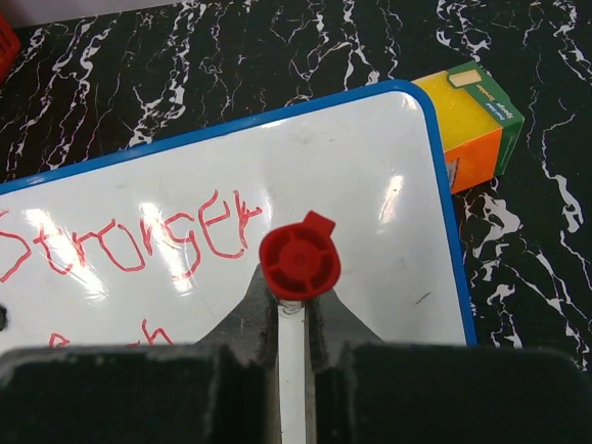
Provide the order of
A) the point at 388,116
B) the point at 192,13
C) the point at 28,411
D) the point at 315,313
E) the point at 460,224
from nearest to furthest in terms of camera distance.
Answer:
the point at 28,411 < the point at 315,313 < the point at 388,116 < the point at 460,224 < the point at 192,13

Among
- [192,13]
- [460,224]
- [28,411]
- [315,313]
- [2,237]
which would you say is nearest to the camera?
[28,411]

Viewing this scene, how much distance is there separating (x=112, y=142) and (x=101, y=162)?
25.1 cm

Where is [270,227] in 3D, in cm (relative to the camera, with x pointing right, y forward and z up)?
(-1.4, 21.9, -0.3)

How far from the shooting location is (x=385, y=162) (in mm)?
211

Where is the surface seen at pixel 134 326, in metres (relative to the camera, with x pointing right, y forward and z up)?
(-0.095, 0.235, -0.062)

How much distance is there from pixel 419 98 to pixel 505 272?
16.0 cm

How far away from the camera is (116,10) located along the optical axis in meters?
0.570

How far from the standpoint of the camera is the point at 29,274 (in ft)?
0.775

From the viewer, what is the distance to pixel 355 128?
210 mm

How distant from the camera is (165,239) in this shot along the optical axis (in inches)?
8.85

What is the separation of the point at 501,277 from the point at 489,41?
0.847ft

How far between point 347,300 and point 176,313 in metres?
0.099

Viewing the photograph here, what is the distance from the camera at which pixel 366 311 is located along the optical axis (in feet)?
0.728

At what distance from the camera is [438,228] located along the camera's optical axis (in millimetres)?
220

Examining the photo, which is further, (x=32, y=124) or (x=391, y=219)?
(x=32, y=124)

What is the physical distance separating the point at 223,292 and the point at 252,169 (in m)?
0.071

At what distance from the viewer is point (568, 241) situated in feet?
0.972

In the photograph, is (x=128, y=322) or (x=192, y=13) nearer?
(x=128, y=322)

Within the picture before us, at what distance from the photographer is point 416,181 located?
21.4 cm

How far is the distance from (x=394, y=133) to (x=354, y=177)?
0.102 feet

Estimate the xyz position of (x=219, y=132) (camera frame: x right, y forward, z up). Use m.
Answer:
(-0.041, 0.213, 0.047)
